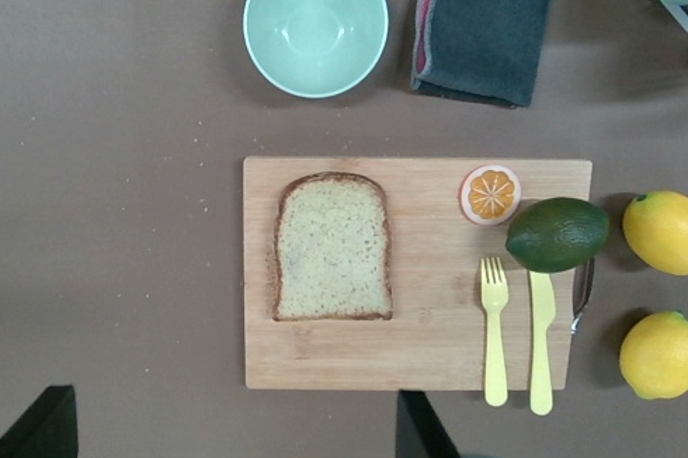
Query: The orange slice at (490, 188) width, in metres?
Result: Somewhere near 0.057 metres.
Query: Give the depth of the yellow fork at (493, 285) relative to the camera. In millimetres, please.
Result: Depth: 522 millimetres.
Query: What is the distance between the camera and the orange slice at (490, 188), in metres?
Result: Maybe 0.511 metres.
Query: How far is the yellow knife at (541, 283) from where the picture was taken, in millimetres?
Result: I'd estimate 530 millimetres.
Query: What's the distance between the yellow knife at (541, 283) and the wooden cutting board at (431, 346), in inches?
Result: It comes to 4.9 inches.
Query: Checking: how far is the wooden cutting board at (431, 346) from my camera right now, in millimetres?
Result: 548 millimetres, roughly.
